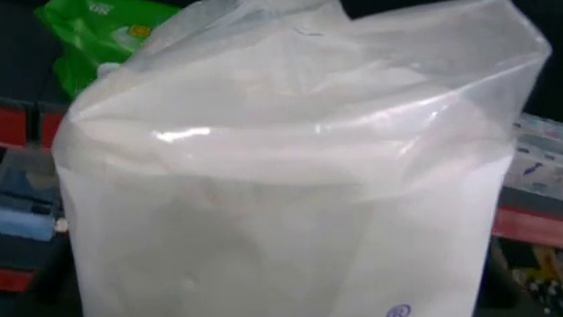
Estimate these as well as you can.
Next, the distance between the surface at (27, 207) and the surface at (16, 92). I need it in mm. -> about 367 mm
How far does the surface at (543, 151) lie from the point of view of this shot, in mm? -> about 543 mm
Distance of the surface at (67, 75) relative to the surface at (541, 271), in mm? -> about 1124 mm
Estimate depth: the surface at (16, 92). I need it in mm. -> about 383 mm
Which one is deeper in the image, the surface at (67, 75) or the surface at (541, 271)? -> the surface at (541, 271)
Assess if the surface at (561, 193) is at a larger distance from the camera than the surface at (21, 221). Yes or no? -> no
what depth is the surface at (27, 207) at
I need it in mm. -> about 675 mm
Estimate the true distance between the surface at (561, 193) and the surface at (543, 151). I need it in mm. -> about 73 mm
